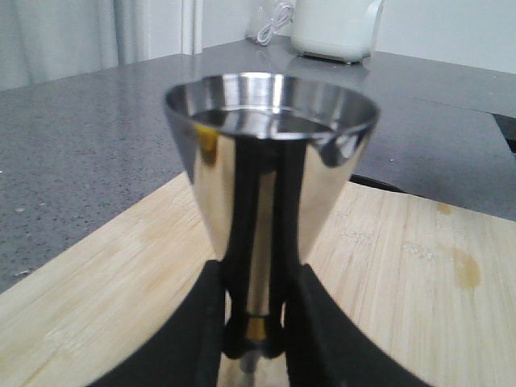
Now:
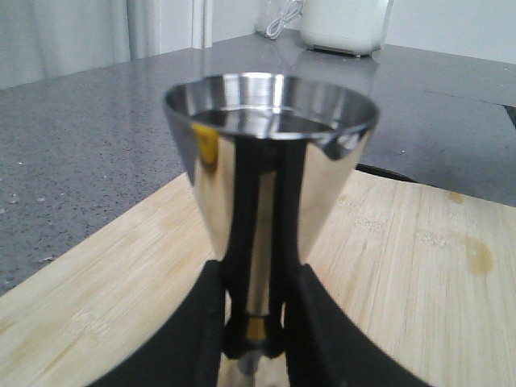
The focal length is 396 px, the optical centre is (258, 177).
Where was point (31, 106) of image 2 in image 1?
[15, 112]
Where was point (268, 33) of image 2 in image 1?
[259, 39]
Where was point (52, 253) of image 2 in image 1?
[28, 266]
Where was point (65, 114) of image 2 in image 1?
[49, 121]
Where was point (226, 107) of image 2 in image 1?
moved
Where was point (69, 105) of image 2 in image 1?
[54, 111]
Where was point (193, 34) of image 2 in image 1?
[183, 40]
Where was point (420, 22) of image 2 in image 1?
[410, 31]
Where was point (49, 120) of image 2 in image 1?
[32, 127]
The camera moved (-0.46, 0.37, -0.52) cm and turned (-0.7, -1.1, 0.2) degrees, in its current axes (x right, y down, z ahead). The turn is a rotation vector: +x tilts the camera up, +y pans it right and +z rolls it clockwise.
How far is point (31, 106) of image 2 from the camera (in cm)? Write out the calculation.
In image 1: (15, 112)
Lens distortion: small
With the camera's turn undone = (15, 112) rotated by (0.7, 1.1, -0.2) degrees = (25, 109)
Disparity in x = 25 - 31 = -6 px, too small to triangulate
Estimated depth: about 46.2 cm
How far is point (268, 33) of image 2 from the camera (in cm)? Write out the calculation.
In image 1: (259, 39)
Lens distortion: small
With the camera's turn undone = (259, 39) rotated by (0.7, 1.1, -0.2) degrees = (266, 34)
Disparity in x = 266 - 268 = -2 px, too small to triangulate
Estimated depth: about 108.5 cm
